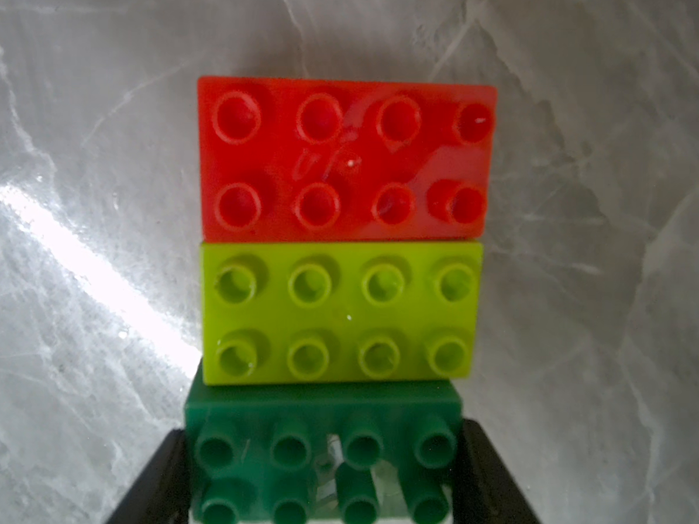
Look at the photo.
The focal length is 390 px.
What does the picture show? It shows three toy building bricks, red, lime and dark green, lined up on a grey marbled surface.
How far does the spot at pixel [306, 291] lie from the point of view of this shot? The spot at pixel [306, 291] sits about 0.087 meters away.
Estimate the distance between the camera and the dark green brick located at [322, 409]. 0.091 meters from the camera.
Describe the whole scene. Three studded toy bricks sit in a column on a shiny grey surface with pale veins, with red at the top, lime in the middle and dark green at the bottom. Dark gripper fingers are on either side of the dark green brick. A bright streak of reflected light crosses the surface on the left.
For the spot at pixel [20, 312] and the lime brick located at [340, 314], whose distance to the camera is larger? The spot at pixel [20, 312] is more distant.
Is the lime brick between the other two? Yes, it's in the middle.
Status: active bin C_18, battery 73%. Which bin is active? The active bin is C_18.
